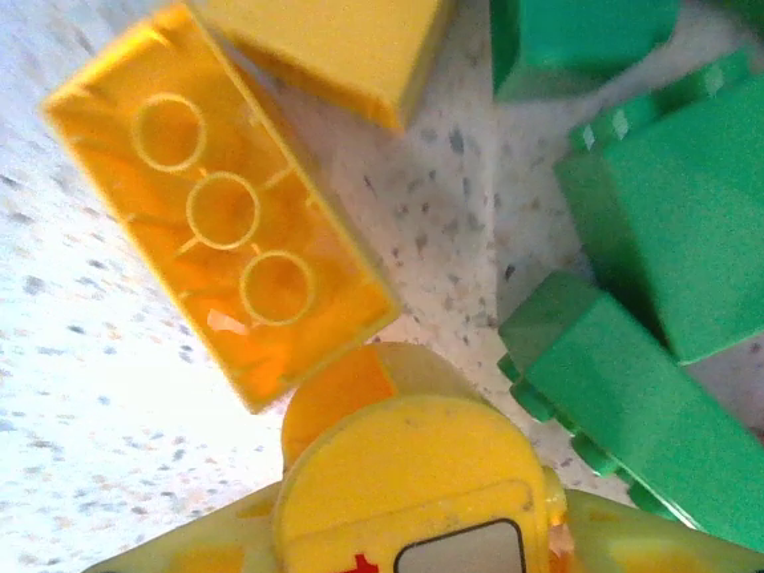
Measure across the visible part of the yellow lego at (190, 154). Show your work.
True size ≈ 6.4 cm
Edges: (114, 43), (331, 359)
Apparent size = √((331 − 114)² + (359 − 43)²) = 383 px
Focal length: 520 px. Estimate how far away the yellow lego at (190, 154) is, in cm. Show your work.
Depth = focal length × true size ÷ apparent size = 520 × 6.4 ÷ 383 = 8.7 cm
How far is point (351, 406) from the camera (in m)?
0.07
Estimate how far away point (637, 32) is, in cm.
7.4
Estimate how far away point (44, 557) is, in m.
0.13
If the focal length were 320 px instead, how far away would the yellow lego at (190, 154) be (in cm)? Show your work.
Depth = focal length × true size ÷ apparent size = 320 × 6.4 ÷ 383 = 5.3 cm
